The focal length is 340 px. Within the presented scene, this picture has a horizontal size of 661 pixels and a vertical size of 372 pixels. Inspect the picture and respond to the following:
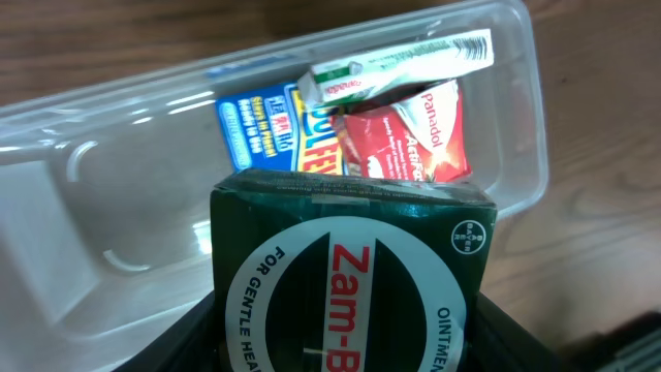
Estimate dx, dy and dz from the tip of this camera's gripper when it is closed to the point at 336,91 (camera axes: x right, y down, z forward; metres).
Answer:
(0.002, -0.087, 0.093)

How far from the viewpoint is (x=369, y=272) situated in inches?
2.76

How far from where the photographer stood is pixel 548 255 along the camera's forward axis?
36.1 centimetres

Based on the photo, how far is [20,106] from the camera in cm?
21.8

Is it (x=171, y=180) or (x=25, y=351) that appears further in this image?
(x=171, y=180)

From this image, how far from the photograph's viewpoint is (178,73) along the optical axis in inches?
9.41

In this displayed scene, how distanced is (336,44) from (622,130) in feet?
1.08

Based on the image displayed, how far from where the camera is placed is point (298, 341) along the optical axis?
7.3cm

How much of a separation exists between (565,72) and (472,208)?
1.138 feet

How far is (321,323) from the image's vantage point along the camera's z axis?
0.07 metres

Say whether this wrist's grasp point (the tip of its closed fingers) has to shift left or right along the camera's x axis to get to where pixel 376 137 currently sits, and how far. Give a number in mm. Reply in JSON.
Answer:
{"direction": "right", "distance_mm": 28}

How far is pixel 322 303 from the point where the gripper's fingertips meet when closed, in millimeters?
25

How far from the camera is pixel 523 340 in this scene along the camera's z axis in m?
0.06

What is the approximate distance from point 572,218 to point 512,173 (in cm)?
19.1

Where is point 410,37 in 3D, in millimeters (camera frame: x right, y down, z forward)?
(45, -87, 196)

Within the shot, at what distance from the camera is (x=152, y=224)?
25.1 centimetres

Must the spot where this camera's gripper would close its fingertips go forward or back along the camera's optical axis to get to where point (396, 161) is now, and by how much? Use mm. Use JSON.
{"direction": "forward", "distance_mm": 126}

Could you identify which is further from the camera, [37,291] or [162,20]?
[162,20]

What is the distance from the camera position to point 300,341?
7.3 cm

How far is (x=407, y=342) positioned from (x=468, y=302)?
0.052ft

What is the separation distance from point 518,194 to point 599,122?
8.42 inches

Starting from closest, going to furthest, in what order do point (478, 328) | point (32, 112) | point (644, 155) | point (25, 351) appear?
point (478, 328) < point (25, 351) < point (32, 112) < point (644, 155)

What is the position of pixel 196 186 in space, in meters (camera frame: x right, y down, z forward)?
(-0.104, 0.000, 0.254)

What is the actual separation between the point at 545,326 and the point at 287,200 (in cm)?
42.8

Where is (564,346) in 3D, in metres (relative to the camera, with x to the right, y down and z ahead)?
(0.273, 0.189, 0.392)

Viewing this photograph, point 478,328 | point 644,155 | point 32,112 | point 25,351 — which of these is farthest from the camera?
point 644,155
